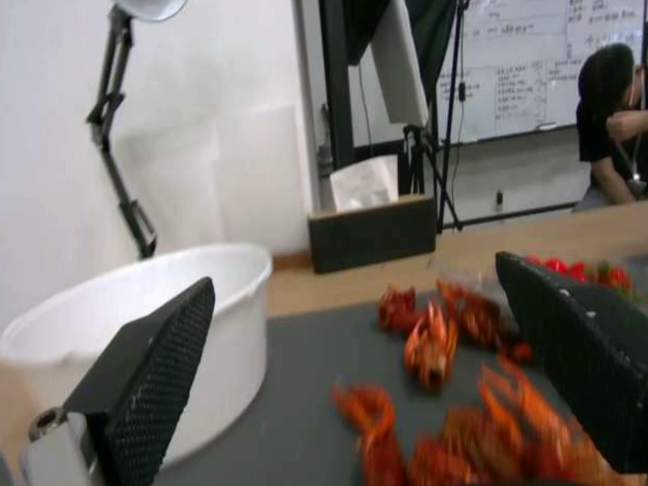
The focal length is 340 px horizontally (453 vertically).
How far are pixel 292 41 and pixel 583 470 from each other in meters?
0.63

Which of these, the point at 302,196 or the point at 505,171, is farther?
the point at 505,171

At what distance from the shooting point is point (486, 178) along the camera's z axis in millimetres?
2736

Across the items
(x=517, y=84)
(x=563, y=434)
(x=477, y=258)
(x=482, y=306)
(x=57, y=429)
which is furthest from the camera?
(x=517, y=84)

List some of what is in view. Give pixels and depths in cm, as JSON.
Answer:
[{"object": "white bowl", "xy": [235, 355], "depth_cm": 28.6}, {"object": "crayfish shells", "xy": [432, 348], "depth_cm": 30.2}]

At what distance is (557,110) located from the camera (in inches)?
96.67

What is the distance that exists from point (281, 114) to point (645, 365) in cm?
63.0

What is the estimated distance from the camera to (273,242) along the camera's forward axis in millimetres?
678

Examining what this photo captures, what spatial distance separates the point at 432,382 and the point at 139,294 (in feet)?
1.10

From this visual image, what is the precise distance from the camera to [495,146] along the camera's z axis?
268.1 cm

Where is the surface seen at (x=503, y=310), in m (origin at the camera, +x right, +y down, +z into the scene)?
(0.172, 0.049, 0.322)

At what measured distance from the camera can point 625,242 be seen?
20.65 inches

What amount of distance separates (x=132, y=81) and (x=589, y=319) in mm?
765

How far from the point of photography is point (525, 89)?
2424 mm

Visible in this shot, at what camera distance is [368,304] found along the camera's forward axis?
1.536ft

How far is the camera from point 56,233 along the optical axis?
69.7 cm

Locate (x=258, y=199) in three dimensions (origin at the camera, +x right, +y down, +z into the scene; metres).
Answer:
(-0.129, -0.064, 0.666)
